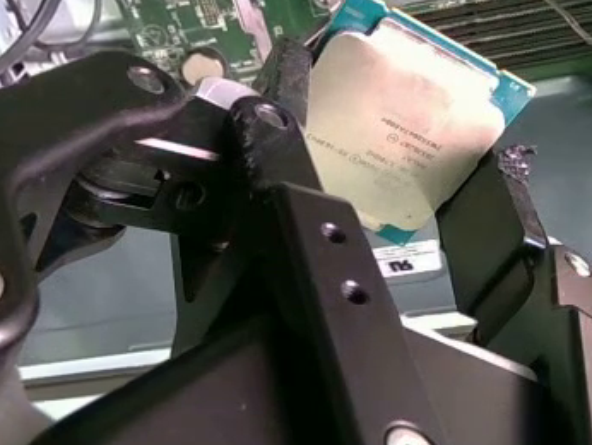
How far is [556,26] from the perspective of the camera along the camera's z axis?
0.992 feet

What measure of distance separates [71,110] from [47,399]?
0.199 meters

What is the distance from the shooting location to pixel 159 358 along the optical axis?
0.804 feet

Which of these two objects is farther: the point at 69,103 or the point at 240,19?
the point at 240,19

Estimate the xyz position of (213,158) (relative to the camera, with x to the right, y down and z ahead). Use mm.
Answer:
(-13, -10, 109)

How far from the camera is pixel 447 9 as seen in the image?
30.2cm

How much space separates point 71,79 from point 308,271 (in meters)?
0.045

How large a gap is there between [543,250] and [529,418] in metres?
0.044

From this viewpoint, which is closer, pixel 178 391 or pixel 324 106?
pixel 178 391

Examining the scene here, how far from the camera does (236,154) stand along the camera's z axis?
0.348 feet

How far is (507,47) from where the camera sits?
312 millimetres

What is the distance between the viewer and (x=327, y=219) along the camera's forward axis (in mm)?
89

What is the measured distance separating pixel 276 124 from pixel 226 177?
0.012 meters

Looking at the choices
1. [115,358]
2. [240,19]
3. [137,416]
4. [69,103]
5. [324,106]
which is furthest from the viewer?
[240,19]

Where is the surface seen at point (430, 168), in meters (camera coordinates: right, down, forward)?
(0.030, -0.012, 0.147)

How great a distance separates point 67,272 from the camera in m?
0.303

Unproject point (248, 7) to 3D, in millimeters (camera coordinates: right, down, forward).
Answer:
(-22, -100, 309)

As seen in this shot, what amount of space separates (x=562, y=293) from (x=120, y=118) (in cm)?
7.2

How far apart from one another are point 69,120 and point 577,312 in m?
0.077

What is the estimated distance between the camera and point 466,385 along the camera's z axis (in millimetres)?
83

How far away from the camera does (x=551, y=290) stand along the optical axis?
10.8cm

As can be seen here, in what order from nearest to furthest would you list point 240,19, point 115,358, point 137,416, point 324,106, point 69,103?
point 137,416 < point 69,103 < point 324,106 < point 115,358 < point 240,19

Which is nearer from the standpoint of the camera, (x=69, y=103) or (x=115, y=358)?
(x=69, y=103)
